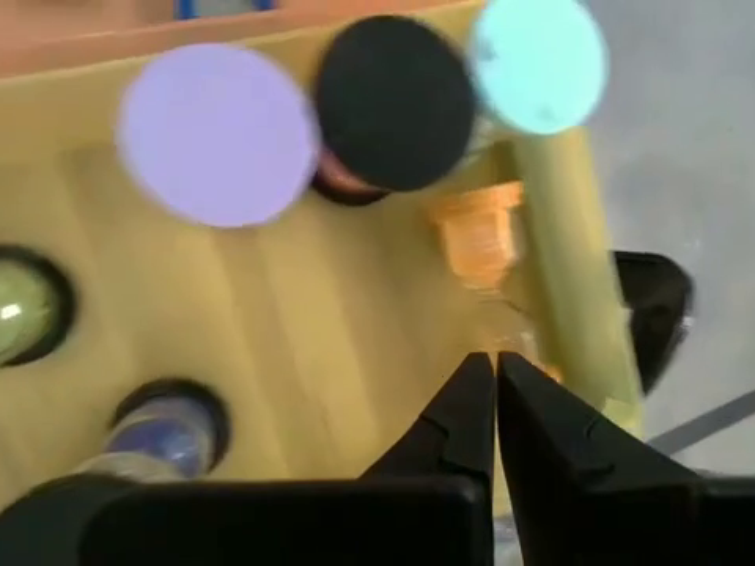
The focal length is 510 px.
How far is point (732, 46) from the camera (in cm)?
135.6
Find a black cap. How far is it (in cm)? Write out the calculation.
Position in the image: (392, 88)
Edges: (318, 118), (470, 88)
Span in pixels = sqrt((470 - 318)^2 + (118 - 88)^2) = 155 px
Real span: about 4.2 cm
Depth = focal length * real span / span in pixels = 510 * 4.2 / 155 = 13.8 cm
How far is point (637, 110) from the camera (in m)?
1.27
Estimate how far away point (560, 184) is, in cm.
21.5
